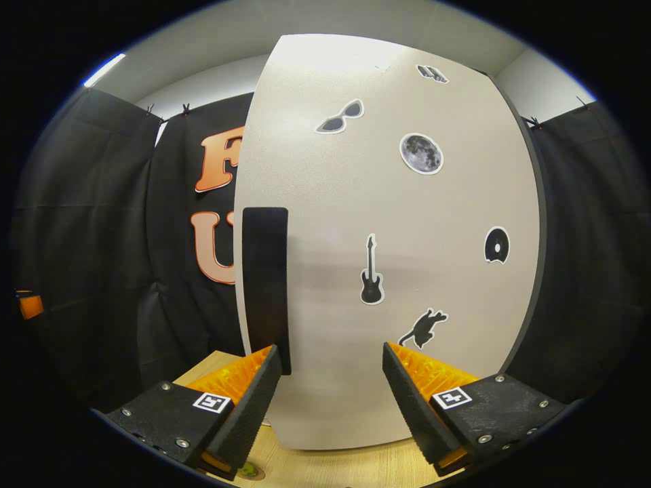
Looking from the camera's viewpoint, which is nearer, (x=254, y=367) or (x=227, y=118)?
(x=254, y=367)

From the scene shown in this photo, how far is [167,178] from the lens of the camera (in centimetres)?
67.9

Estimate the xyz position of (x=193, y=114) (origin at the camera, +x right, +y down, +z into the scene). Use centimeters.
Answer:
(-59.3, -66.7, 67.1)

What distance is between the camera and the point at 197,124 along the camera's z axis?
67.7cm

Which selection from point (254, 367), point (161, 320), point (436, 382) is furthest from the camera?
point (161, 320)

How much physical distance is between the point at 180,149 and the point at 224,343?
941 millimetres

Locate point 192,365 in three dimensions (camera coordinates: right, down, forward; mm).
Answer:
(-539, 549, 619)

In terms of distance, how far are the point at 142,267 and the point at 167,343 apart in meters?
0.338

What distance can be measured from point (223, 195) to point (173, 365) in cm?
75.7

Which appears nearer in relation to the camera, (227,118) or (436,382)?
(436,382)

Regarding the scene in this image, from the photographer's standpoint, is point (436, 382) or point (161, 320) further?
point (161, 320)

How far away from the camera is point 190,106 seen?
2.247 ft

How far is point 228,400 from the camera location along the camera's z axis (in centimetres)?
6.7

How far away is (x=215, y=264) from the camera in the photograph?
687 millimetres

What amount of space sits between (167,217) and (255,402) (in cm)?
85.6

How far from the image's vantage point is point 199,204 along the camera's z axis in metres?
0.690

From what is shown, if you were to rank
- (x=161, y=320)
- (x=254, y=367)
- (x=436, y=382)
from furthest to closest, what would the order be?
(x=161, y=320)
(x=254, y=367)
(x=436, y=382)

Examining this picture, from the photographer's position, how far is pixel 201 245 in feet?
2.257

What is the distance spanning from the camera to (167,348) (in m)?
0.564

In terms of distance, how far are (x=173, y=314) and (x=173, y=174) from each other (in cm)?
63.3

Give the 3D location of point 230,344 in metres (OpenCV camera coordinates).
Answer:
(-0.390, 0.462, 0.737)

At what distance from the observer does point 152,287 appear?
600 millimetres
